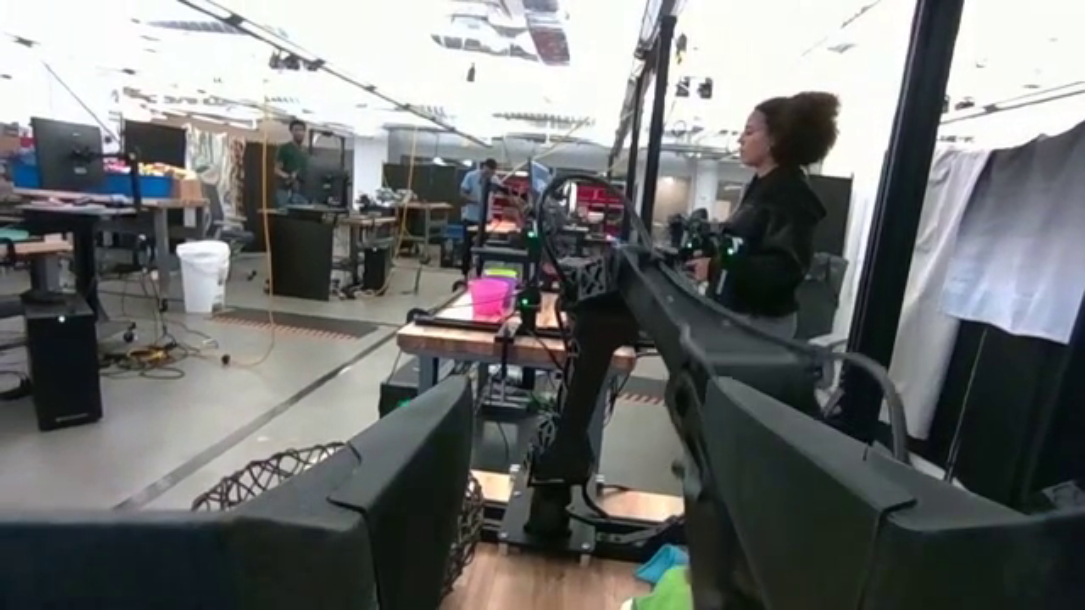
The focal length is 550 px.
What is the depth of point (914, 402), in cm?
326.3
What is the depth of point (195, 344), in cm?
404.5
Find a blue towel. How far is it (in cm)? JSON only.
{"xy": [672, 556], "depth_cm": 67.9}
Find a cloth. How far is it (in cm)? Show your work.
Pixel: (1014, 285)
Edge pixels: (1004, 330), (1052, 137)
Apparent size = √((1052 - 1004)² + (330 - 137)²) = 199 px
Actual size ≈ 90.6 cm
Distance from the camera = focal length · actual size / apparent size = 550 · 90.6 / 199 = 250.4 cm
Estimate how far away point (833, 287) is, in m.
3.215
